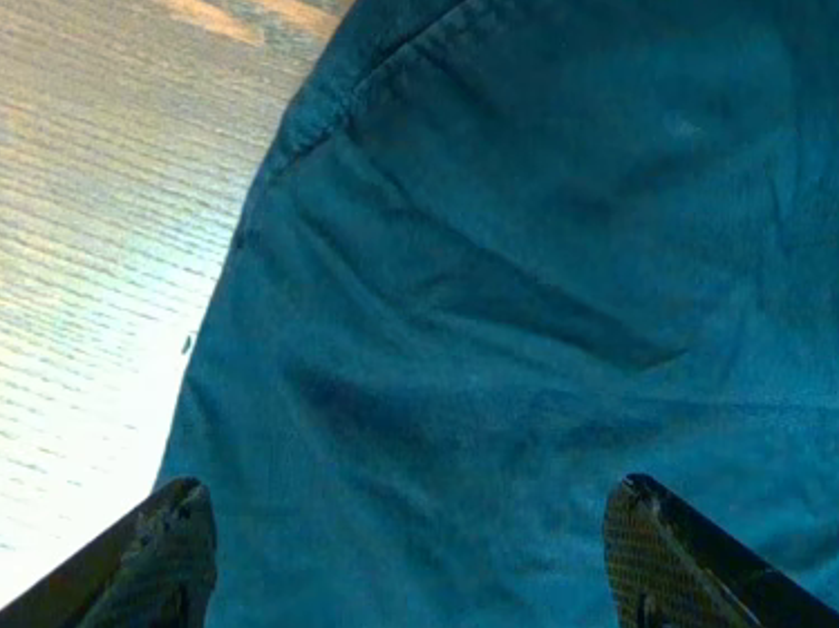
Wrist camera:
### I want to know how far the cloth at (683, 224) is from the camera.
9.0 in.

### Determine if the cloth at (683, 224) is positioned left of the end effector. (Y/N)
N.

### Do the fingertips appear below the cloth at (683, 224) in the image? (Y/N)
Y.

